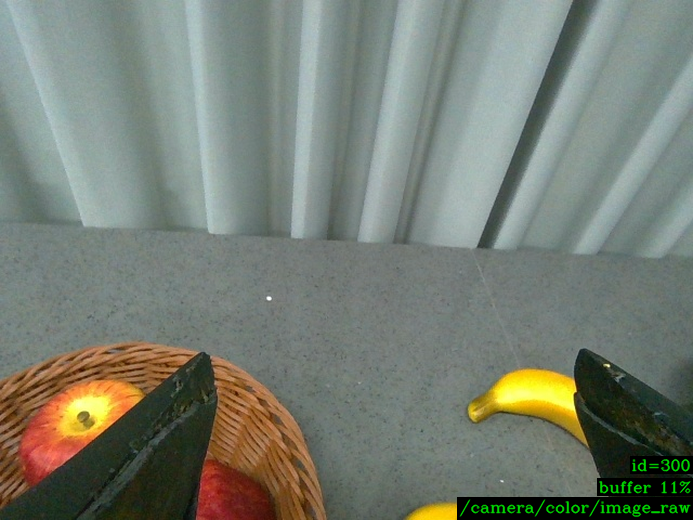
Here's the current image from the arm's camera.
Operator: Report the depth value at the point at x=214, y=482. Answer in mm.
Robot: 222
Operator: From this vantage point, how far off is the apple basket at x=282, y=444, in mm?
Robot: 262
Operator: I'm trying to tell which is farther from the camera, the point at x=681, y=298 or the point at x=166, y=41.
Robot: point at x=681, y=298
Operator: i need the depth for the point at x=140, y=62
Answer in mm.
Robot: 421
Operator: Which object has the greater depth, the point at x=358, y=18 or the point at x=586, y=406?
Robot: point at x=358, y=18
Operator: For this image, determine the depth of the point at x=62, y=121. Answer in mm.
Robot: 408
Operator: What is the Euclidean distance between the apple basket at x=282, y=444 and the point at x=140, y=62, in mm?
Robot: 385
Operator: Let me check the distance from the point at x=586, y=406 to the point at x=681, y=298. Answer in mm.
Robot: 592
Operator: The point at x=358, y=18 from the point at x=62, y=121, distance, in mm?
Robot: 300
